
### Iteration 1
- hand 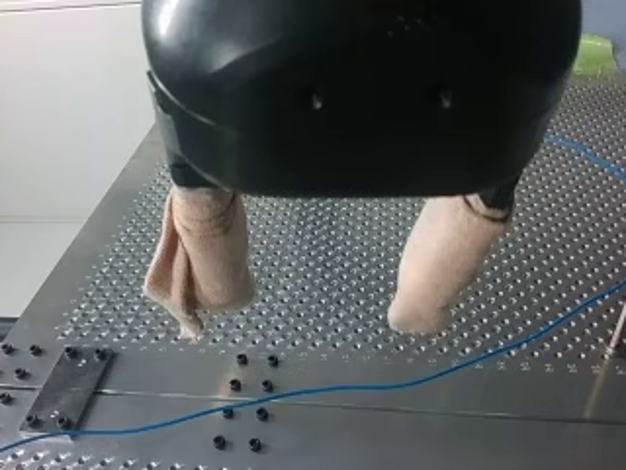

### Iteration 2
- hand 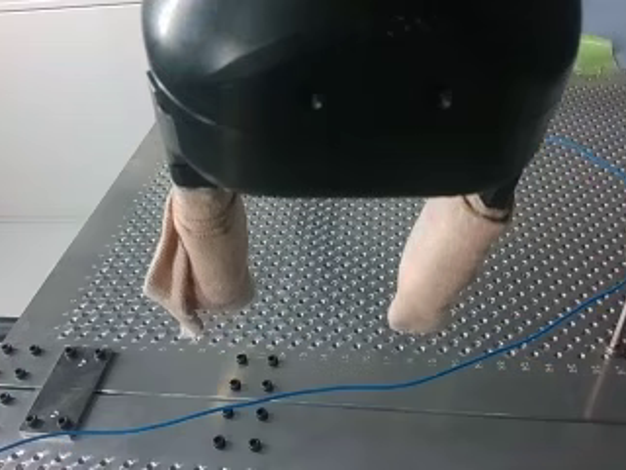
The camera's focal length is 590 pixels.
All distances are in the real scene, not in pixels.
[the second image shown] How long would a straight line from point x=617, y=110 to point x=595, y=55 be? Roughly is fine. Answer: 7 inches
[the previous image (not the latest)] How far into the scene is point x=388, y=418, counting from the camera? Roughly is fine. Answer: 20 inches
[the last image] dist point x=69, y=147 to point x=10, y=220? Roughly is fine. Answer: 17 inches
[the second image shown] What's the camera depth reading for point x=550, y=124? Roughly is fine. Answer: 35 inches
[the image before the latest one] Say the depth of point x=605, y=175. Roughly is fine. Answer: 31 inches
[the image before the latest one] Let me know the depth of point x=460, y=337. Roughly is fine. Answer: 22 inches
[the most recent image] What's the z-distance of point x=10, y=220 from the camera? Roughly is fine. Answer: 80 inches
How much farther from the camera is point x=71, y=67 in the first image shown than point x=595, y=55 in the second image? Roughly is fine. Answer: 23 inches
